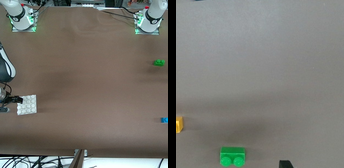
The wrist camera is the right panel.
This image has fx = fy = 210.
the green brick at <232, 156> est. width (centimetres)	6.3
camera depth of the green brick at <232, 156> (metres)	0.534
